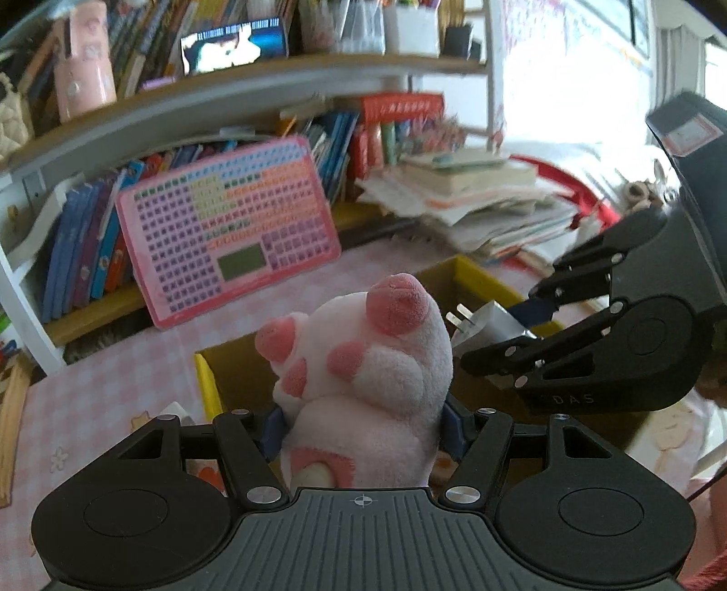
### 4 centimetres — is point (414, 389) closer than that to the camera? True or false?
false

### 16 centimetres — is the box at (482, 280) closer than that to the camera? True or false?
false

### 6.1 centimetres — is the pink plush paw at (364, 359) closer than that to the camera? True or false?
false

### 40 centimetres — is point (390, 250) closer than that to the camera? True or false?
false

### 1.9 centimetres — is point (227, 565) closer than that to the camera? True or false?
false

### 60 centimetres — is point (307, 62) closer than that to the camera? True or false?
true

